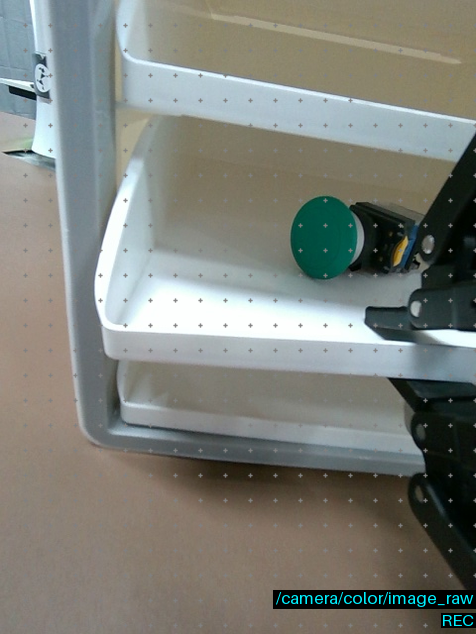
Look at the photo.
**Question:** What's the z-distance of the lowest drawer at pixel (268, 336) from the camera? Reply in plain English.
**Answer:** Roughly 0.121 m.

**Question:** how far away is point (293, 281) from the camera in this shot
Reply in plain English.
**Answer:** The camera is 0.179 m from point (293, 281).

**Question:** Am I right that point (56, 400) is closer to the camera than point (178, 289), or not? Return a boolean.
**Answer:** False

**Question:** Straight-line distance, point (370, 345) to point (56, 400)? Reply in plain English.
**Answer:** My estimate is 0.164 m.

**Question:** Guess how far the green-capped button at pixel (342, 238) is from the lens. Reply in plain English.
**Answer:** I'd estimate 0.183 m.

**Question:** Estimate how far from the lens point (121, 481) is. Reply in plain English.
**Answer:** The camera is 0.169 m from point (121, 481).

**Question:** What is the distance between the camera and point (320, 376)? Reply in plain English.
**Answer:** Approximately 0.210 m.

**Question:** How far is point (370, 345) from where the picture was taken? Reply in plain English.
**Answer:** About 0.124 m from the camera.

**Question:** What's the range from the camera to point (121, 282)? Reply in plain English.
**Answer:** I'd say 0.132 m.

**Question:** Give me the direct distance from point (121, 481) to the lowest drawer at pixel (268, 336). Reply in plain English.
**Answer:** Roughly 0.103 m in a straight line.

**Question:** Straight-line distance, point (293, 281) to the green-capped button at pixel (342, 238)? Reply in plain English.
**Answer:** Roughly 0.033 m in a straight line.

